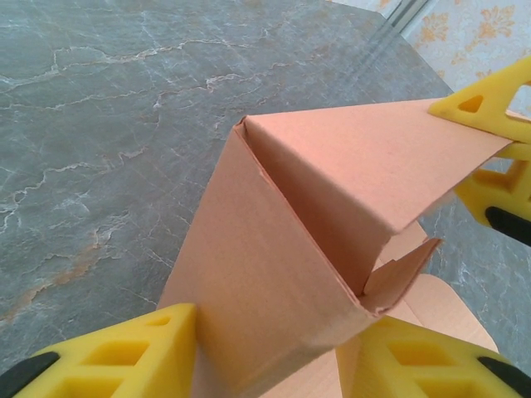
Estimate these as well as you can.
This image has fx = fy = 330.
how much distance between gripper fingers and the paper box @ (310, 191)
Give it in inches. approx 1.8 inches
